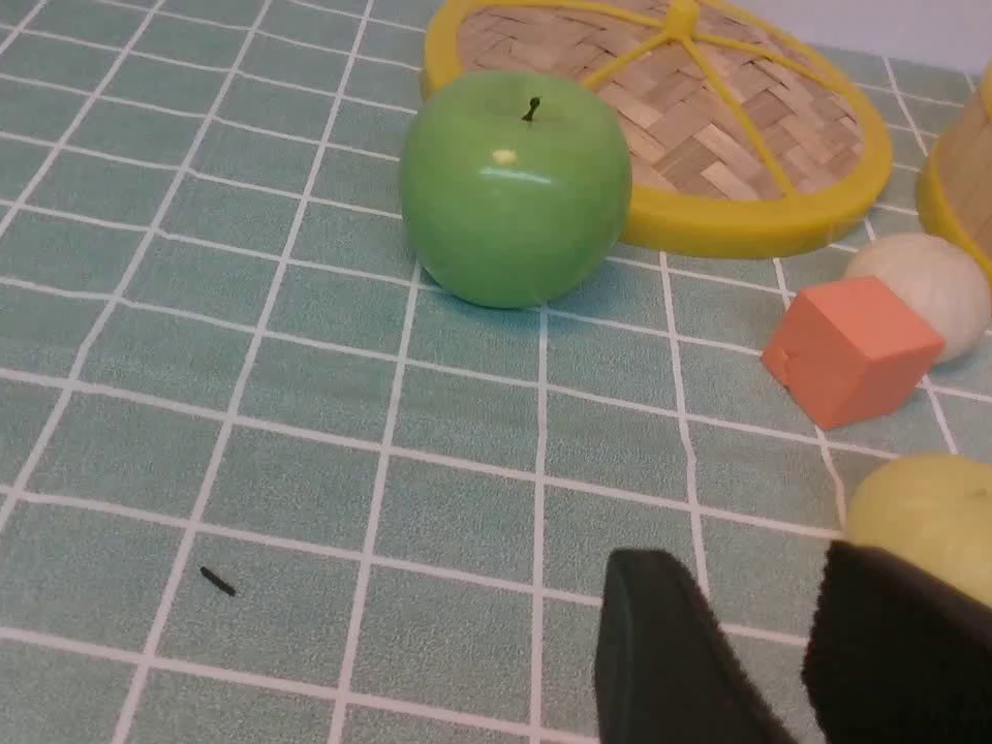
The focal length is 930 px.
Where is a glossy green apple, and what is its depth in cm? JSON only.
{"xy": [516, 177], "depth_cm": 28.4}
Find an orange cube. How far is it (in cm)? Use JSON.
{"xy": [851, 352], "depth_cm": 29.7}
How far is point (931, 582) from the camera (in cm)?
10.2
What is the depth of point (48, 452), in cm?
25.8
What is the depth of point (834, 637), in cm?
11.4
